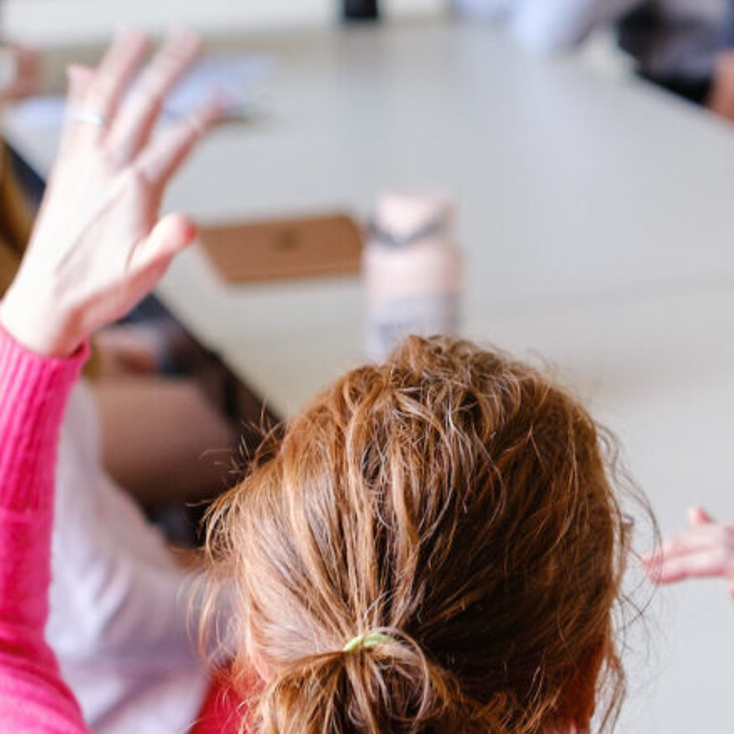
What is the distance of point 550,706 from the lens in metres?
0.83

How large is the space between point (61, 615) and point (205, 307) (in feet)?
2.26

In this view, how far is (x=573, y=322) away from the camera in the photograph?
2.17 metres

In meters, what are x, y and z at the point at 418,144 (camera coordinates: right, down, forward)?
(0.08, -0.33, 2.93)

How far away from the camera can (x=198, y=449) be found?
229cm

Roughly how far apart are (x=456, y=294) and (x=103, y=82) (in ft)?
2.47

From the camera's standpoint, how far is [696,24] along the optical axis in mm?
3744

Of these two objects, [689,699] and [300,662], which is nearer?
[300,662]

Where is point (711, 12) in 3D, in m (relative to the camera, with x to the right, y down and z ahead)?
(0.64, -0.66, 3.71)

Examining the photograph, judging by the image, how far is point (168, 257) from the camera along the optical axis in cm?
109

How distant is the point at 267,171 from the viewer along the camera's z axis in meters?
2.84

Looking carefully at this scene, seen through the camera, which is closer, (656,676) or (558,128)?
(656,676)

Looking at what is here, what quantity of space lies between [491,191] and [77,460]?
1.14 m

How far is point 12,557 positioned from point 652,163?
1.86 meters

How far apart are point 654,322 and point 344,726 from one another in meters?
1.43

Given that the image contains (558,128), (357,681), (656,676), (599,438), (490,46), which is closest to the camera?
(357,681)

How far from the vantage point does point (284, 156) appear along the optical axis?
2914 mm

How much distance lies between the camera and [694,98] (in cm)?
373

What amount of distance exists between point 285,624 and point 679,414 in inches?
43.5

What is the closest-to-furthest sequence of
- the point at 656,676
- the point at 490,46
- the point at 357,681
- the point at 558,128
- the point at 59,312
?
the point at 357,681, the point at 59,312, the point at 656,676, the point at 558,128, the point at 490,46

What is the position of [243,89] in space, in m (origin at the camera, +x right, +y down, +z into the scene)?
(-0.21, -0.47, 3.35)

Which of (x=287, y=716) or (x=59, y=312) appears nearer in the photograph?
(x=287, y=716)

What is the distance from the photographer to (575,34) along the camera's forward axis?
11.7 ft
